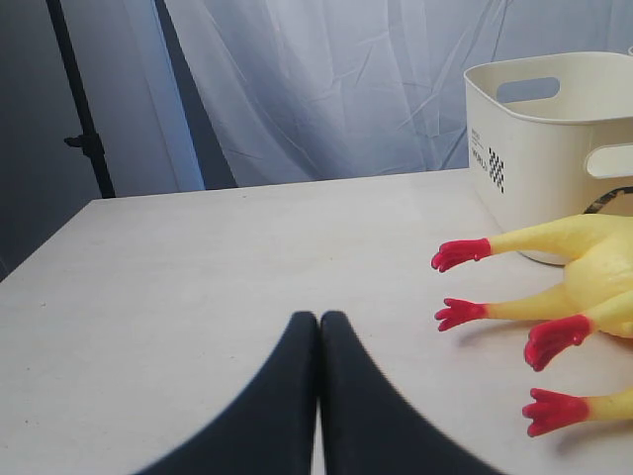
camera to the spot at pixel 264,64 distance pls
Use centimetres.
84
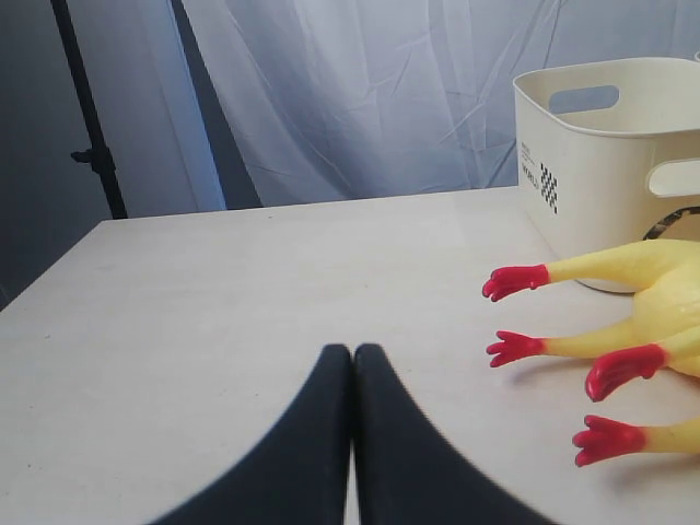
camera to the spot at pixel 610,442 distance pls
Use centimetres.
28
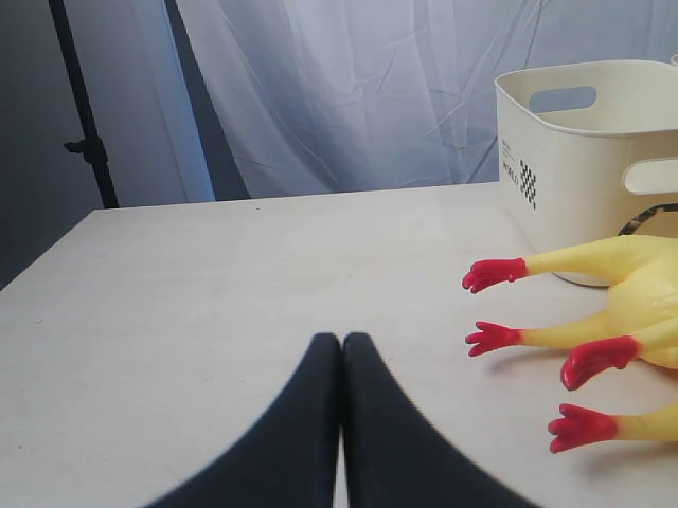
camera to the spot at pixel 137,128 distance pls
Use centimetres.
108
